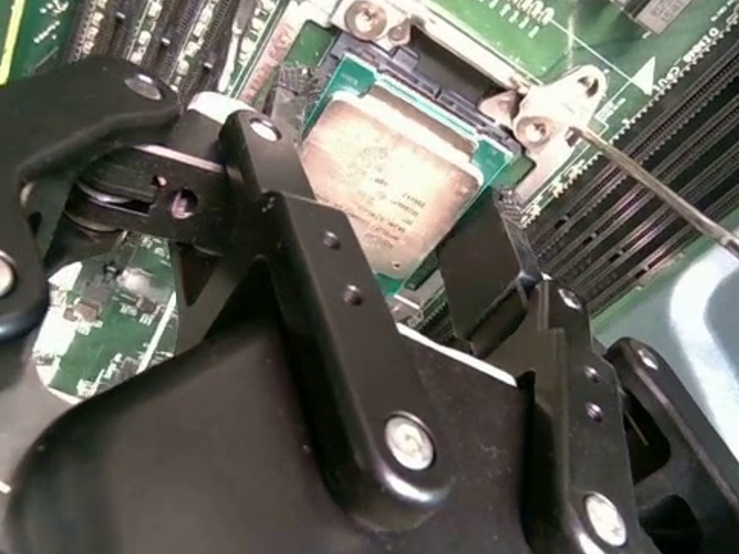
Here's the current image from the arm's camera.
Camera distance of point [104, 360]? 8.2 in.
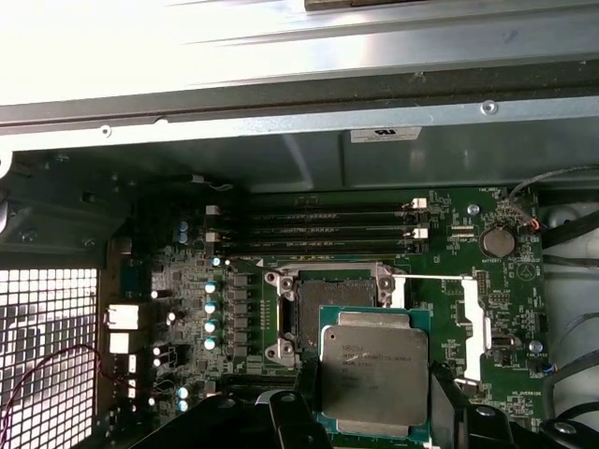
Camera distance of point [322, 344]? 6.0 in.
